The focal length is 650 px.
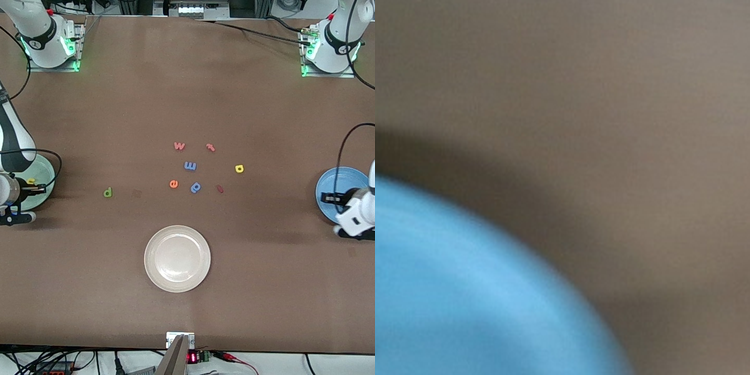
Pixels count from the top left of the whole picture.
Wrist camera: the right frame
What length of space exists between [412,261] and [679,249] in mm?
78

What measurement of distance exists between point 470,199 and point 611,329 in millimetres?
61

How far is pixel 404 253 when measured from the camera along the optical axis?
0.605ft

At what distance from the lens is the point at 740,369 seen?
0.211 metres

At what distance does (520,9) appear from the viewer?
169 mm

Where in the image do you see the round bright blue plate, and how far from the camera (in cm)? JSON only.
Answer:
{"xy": [429, 352], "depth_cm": 19.8}

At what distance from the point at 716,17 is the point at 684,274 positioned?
7.6 cm

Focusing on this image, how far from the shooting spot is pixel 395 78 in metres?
0.175

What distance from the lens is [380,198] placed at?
0.566ft

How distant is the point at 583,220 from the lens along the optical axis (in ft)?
0.623

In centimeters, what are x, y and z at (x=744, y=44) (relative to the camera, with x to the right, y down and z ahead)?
(4.8, -3.8, 17.3)

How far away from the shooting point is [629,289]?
19.9cm

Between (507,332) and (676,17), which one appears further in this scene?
(507,332)

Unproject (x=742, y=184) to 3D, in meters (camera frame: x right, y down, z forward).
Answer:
(0.053, -0.001, 0.187)

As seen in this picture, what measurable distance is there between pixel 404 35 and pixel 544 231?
2.51 inches

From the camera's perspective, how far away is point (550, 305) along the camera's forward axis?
187mm
